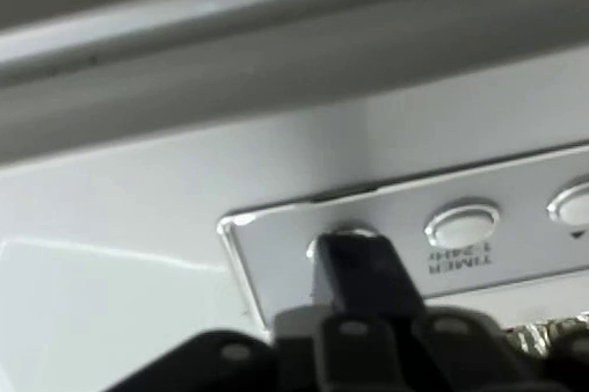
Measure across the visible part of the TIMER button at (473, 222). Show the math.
Physical size ~ 1.5 cm
Opposite edges: (428, 237), (499, 215)
Size in pixels = sqrt((499 - 428)**2 + (237 - 215)**2) = 74 px
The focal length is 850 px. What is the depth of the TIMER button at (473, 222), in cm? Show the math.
Distance = focal length * physical size / size in pixels = 850 * 1.5 / 74 = 17.2 cm
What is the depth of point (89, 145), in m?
0.157
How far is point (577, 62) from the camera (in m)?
0.147
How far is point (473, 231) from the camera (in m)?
0.181
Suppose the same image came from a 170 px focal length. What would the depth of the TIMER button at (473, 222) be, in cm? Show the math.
Distance = focal length * physical size / size in pixels = 170 * 1.5 / 74 = 3.4 cm
